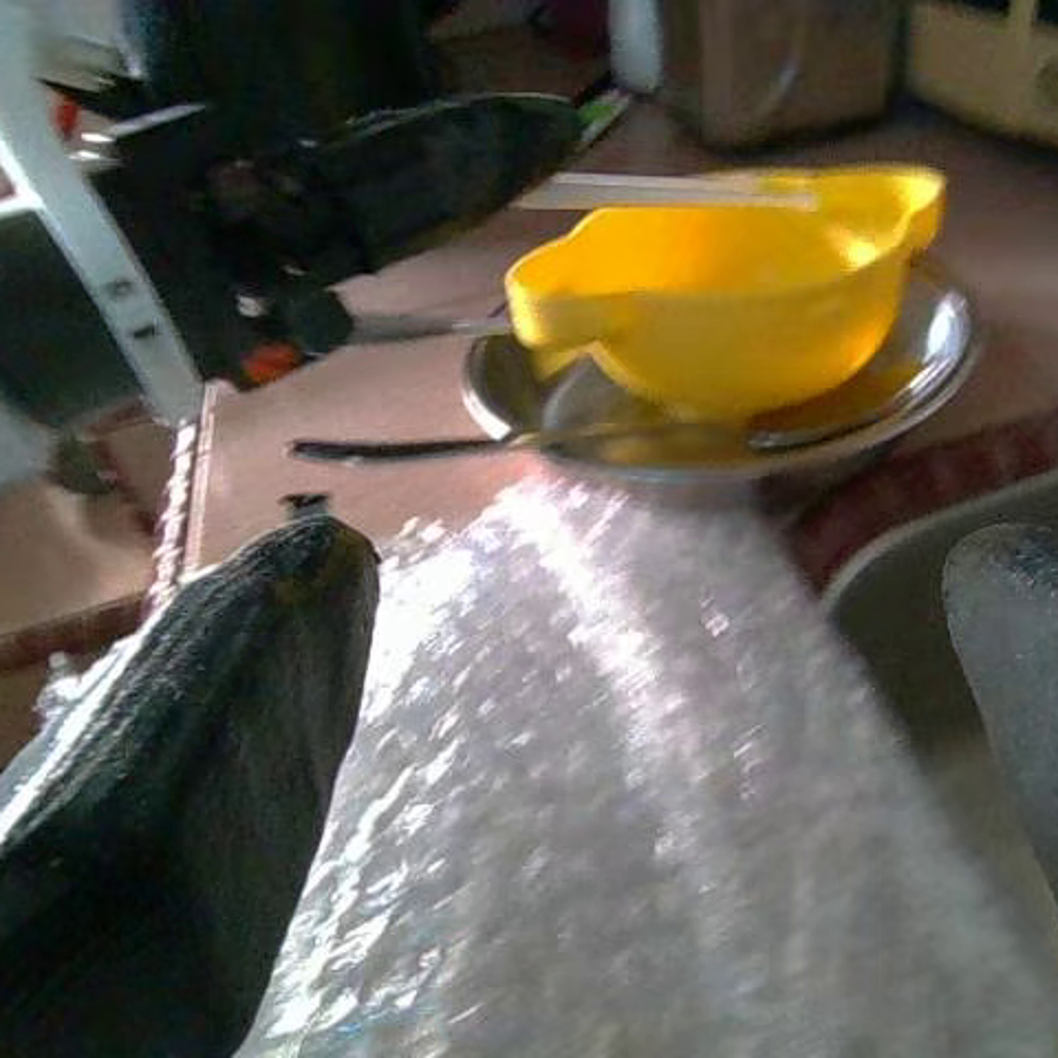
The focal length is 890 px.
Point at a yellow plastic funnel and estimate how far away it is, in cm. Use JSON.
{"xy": [719, 309], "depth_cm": 23.6}
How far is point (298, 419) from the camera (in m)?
0.34
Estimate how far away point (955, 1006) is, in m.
0.13
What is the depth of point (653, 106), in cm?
55.9
